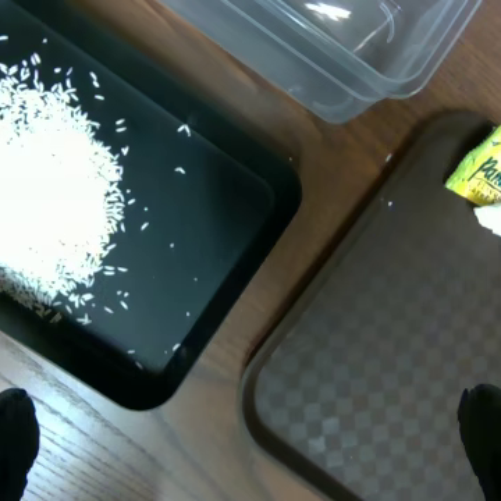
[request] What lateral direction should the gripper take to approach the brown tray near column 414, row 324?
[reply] Right
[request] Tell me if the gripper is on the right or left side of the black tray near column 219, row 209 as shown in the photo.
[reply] Right
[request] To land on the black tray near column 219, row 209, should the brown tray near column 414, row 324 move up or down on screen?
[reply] Up
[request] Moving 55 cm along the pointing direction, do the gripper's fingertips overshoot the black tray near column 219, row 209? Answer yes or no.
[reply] Yes
